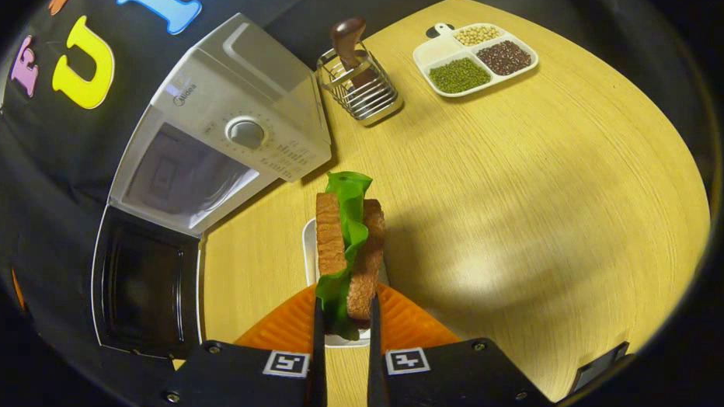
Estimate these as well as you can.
1. camera to the spot at (x=328, y=255) distance pls
Give it in mm.
128 mm
2. Tell me how far into the scene the spot at (x=536, y=273) sits, measured from the camera. Give it in mm.
161 mm
3. Estimate depth: the spot at (x=521, y=316). Give it in mm.
153 mm
4. Distance from the spot at (x=536, y=273) to the spot at (x=328, y=255), in mm?
170 mm
5. In this picture, how far from the camera is the spot at (x=225, y=39), in mm?
203 mm
